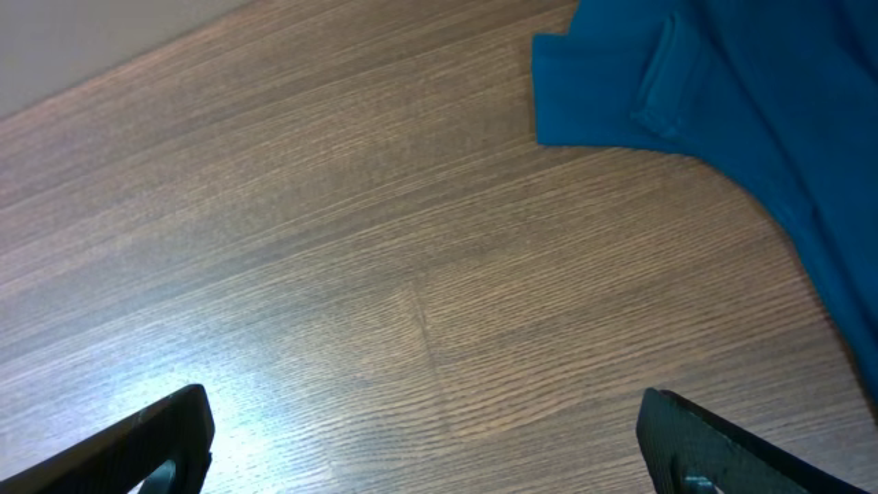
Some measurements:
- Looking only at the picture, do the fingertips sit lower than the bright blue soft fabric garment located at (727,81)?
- yes
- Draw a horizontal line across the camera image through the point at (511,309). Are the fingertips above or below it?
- below
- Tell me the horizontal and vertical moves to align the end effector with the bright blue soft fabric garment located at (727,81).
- 178 millimetres to the right, 51 millimetres up
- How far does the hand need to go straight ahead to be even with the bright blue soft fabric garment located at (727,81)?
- 217 millimetres
